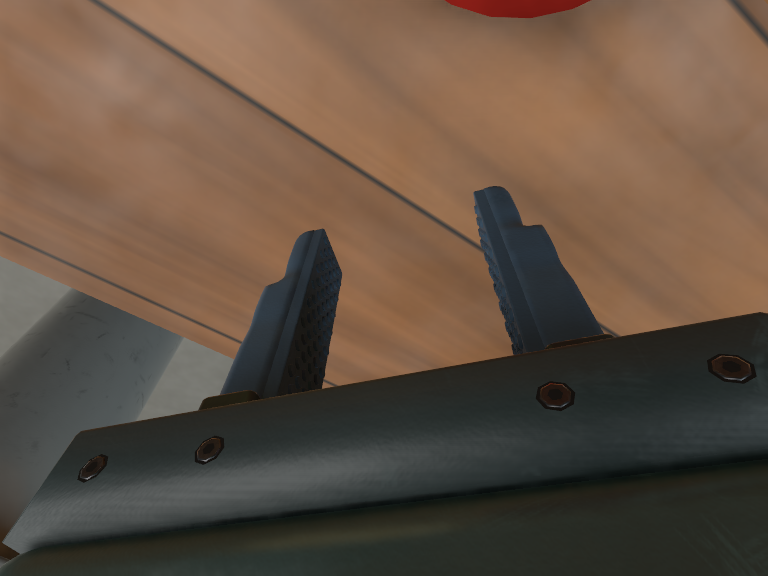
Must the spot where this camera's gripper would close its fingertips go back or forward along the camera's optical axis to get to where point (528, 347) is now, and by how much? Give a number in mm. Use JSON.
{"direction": "back", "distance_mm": 69}

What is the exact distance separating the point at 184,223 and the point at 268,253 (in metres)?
0.039

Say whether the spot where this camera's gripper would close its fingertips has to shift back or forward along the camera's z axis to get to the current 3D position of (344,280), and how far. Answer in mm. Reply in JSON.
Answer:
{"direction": "forward", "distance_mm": 66}

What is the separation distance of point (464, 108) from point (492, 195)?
0.179 ft

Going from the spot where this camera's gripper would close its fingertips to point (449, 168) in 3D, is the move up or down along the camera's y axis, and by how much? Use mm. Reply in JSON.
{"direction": "up", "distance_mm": 31}

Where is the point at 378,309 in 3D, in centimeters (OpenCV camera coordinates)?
(-0.3, 1.1, 22.8)

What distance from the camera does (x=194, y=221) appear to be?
0.201 metres

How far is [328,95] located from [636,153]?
12.5 centimetres

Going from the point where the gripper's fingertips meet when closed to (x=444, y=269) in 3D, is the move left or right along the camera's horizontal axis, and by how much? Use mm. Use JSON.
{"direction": "right", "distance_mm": 22}

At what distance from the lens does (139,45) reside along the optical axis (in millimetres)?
159

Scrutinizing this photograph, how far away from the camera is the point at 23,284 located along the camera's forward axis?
1.253m

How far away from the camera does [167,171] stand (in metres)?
0.187

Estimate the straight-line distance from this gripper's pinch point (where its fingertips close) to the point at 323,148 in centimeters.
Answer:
5.7

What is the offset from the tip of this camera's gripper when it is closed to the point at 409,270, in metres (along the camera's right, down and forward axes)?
(0.006, 0.010, 0.062)

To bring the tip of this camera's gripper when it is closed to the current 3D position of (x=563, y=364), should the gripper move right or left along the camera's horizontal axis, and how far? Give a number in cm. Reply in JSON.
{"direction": "right", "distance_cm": 1.8}

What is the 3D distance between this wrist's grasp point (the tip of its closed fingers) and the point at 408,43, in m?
0.069

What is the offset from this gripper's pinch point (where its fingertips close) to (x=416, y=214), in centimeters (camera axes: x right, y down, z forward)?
(0.8, -1.4, 4.5)

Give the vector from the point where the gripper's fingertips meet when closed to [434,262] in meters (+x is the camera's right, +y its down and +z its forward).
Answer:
(0.017, 0.006, 0.059)

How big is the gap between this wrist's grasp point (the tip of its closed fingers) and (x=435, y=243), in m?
0.056

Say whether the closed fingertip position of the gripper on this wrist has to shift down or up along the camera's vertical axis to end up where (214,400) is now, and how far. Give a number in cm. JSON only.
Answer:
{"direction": "down", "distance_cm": 4.1}
